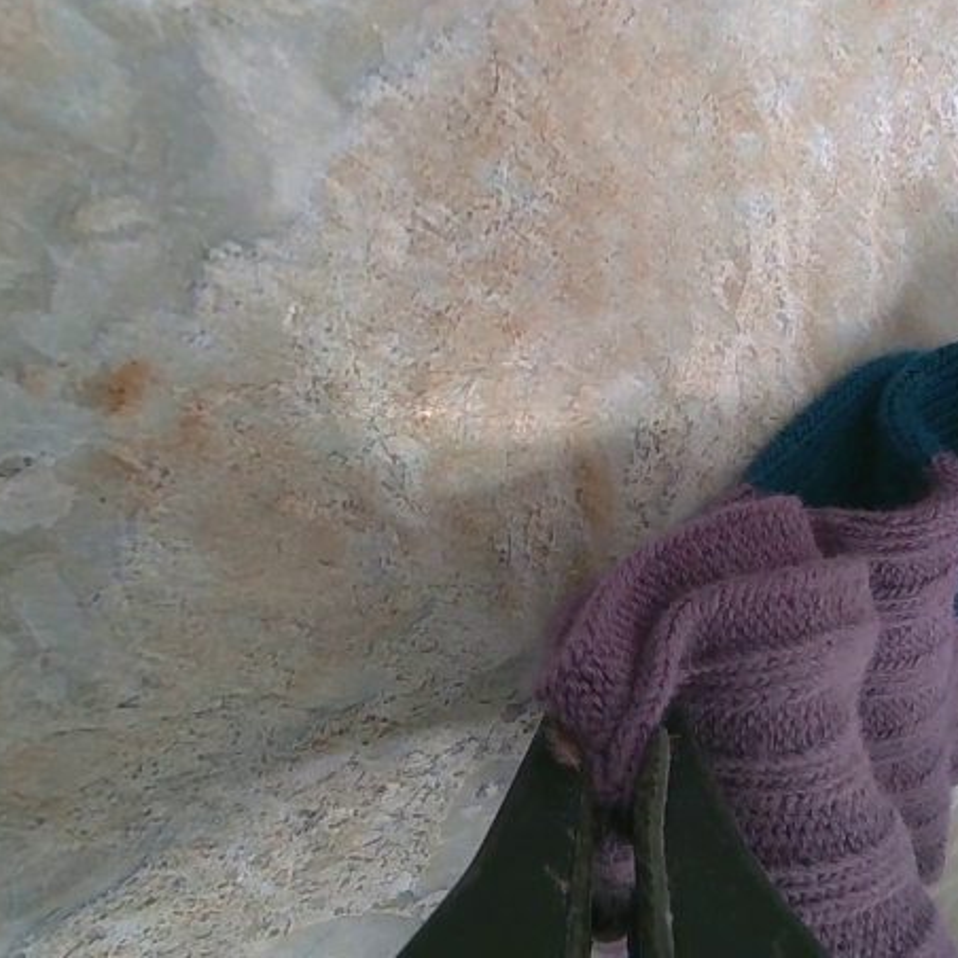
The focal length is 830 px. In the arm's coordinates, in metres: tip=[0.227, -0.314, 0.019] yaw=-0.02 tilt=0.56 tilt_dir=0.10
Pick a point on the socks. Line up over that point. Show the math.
Socks: pixel (855, 643)
Where the gripper would land: (554, 677)
Error right in the picture ≈ 0.024 m
Error up in the picture ≈ 0.012 m
Picture right, in the arm's axes = (cos(yaw), sin(yaw)) = (cos(-0.02), sin(-0.02)) = (1.000, -0.020)
Picture up, in the arm's axes = (-sin(yaw), cos(yaw)) = (0.020, 1.000)
Move = error right × picture right + error up × picture up = 0.024 × (1.000, -0.020) + 0.012 × (0.020, 1.000) = (0.024, 0.012) m
Goal = tip + move = (0.227, -0.314) + (0.024, 0.012) = (0.251, -0.302) m
Length of the move = √(0.024² + 0.012²) = 0.027 m
Already lined up (within 0.02 m)? 0.027 ≥ 0.02, so no
